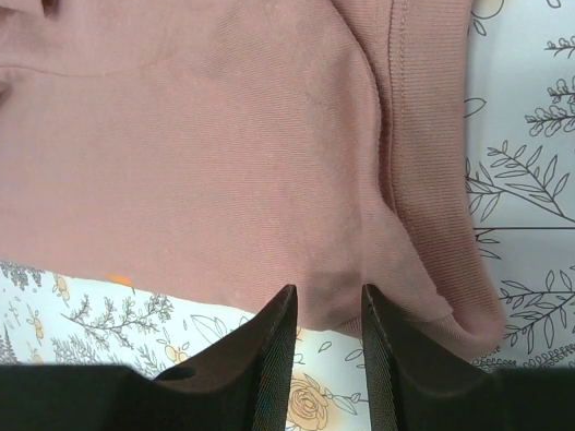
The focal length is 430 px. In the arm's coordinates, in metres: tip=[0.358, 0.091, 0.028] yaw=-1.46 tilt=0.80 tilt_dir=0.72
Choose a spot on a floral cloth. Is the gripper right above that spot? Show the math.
Floral cloth: pixel (573, 106)
Where the gripper would land: (344, 284)
Gap right in the picture ≈ 0.067 m
Gap up in the picture ≈ 0.062 m
Picture right, in the arm's axes = (cos(yaw), sin(yaw)) = (cos(-1.46), sin(-1.46)) = (0.111, -0.994)
Picture up, in the arm's axes = (-sin(yaw), cos(yaw)) = (0.994, 0.111)
Move = gap right * picture right + gap up * picture up = 0.067 * (0.111, -0.994) + 0.062 * (0.994, 0.111) = (0.069, -0.060) m
New position = tip + move = (0.358, 0.091) + (0.069, -0.060) = (0.427, 0.031) m
Length of the move = sqrt(0.069^2 + (-0.060)^2) = 0.091 m
Lined up (within 0.02 m)? 0.091 >= 0.02, so no
